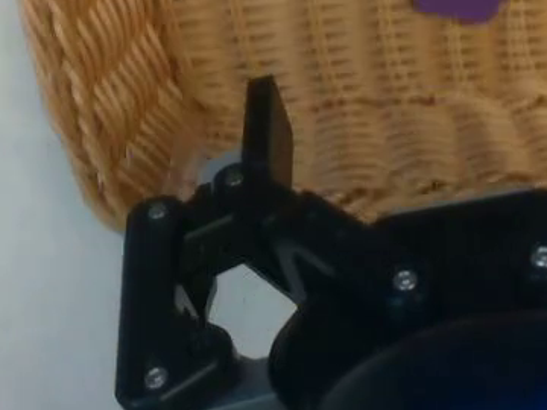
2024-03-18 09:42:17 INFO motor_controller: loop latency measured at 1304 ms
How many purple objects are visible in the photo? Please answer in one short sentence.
There is one purple object visible.
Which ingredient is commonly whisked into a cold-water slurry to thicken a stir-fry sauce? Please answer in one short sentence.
Cornstarch is commonly used to thicken a stir-fry sauce.
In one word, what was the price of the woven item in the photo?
Unknown
How far away from the viewer does point <123, 135> sit in centimetres?
roughly 32 cm
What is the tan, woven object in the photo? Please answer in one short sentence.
It is a wicker basket.
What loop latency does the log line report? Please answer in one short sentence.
The log line reports a loop latency of 1304 ms.
Depth check: is point <259, 287> in front of the weave near <93, 17> from the camera's point of view?
no
